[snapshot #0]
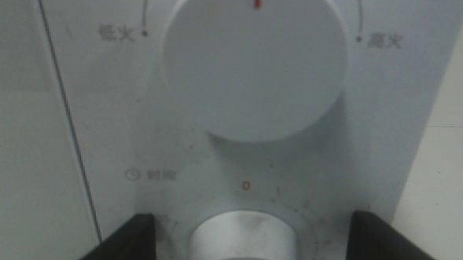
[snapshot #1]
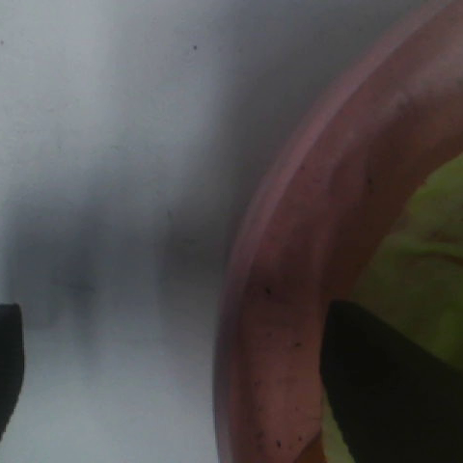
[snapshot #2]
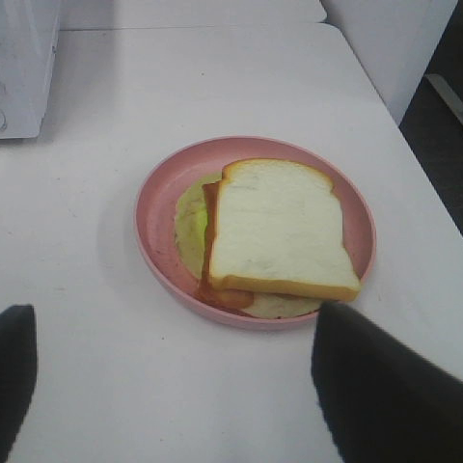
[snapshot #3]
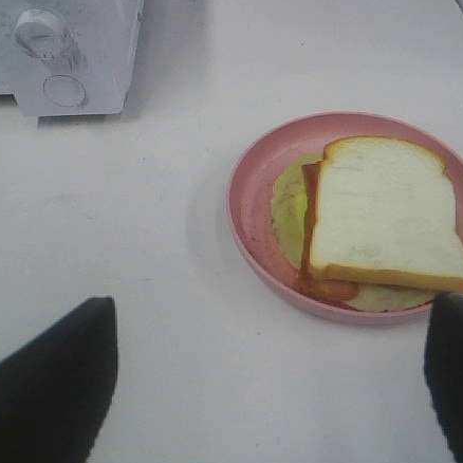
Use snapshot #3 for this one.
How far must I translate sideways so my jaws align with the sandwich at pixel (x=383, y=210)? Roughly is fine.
3 in to the right
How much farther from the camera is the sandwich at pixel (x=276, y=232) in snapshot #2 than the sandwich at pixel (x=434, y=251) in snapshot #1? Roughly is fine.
10 in
